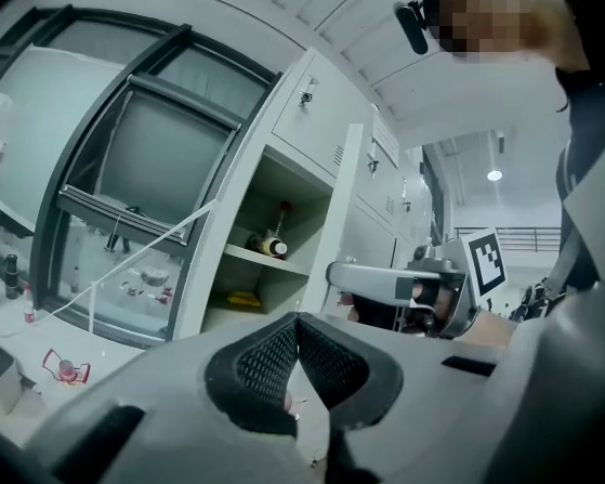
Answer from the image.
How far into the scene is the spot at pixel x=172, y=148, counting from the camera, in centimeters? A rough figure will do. 74 cm
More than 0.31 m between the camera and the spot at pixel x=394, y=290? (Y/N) N
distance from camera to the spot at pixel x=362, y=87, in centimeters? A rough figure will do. 110 cm
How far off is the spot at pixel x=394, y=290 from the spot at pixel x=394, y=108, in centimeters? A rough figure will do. 208 cm
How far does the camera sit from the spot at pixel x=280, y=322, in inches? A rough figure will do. 4 in
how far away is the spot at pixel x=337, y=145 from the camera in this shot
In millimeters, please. 405 mm
